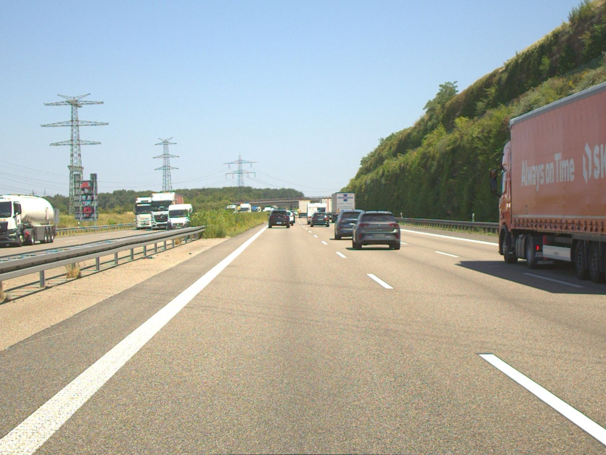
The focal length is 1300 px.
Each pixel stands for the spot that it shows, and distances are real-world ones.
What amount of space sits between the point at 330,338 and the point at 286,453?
24.0ft

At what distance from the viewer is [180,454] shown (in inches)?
321

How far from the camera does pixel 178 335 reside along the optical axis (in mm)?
15791

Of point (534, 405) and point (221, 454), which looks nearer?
point (221, 454)

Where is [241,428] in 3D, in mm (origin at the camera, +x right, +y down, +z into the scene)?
(-428, 1391, 9056)

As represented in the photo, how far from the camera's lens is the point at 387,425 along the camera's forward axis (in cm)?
925

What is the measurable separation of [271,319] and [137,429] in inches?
357

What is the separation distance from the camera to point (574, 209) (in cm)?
2961

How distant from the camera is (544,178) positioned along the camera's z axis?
33135mm

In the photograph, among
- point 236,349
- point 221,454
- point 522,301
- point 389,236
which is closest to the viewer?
point 221,454

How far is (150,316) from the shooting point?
737 inches

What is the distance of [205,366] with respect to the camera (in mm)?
12792

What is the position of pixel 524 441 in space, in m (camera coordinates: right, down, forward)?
(1.47, 1.41, 8.63)

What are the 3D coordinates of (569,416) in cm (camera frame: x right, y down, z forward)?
(198, 139, 967)

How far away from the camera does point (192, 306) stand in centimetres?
2044

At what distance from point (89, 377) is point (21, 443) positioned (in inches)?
129

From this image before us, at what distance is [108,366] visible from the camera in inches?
497

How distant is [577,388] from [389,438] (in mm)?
3032

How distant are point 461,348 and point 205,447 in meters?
6.40

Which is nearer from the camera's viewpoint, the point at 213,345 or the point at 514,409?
the point at 514,409

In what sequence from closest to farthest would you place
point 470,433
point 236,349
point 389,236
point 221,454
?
1. point 221,454
2. point 470,433
3. point 236,349
4. point 389,236

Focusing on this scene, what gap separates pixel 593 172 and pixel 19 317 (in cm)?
1387
